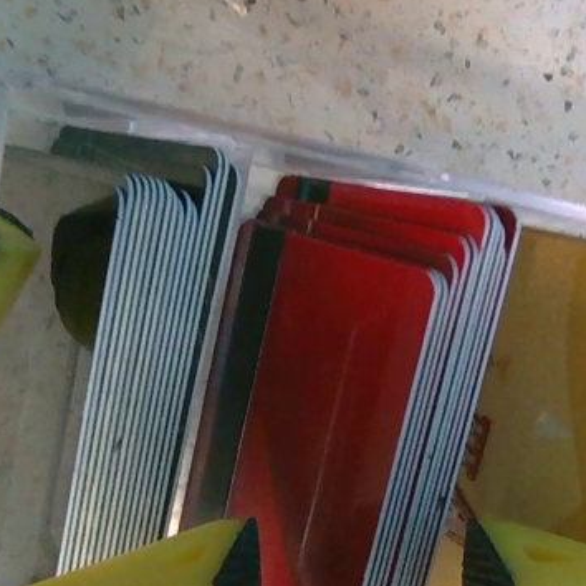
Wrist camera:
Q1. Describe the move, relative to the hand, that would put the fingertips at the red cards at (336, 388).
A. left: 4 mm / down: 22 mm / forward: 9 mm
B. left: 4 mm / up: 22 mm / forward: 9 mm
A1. B. left: 4 mm / up: 22 mm / forward: 9 mm

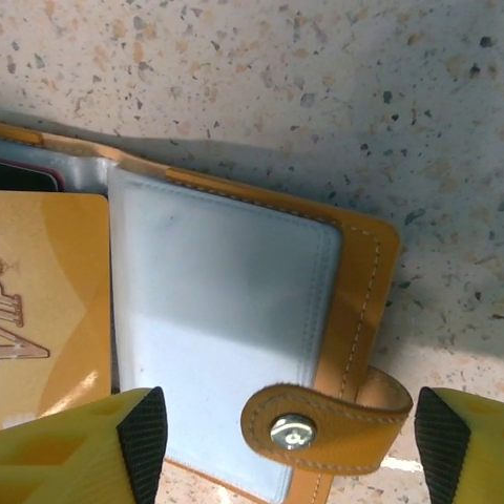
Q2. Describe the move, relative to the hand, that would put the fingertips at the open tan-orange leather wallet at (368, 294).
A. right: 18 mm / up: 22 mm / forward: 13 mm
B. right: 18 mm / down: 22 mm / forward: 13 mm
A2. A. right: 18 mm / up: 22 mm / forward: 13 mm

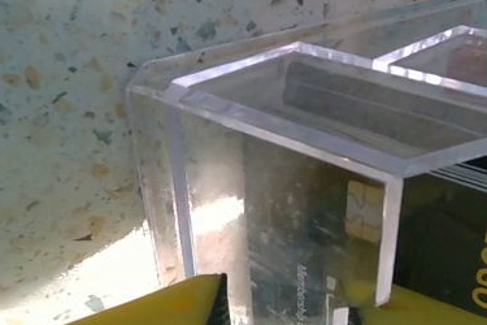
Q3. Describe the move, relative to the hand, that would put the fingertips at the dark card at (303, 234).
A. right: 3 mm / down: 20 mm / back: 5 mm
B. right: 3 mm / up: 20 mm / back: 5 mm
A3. B. right: 3 mm / up: 20 mm / back: 5 mm

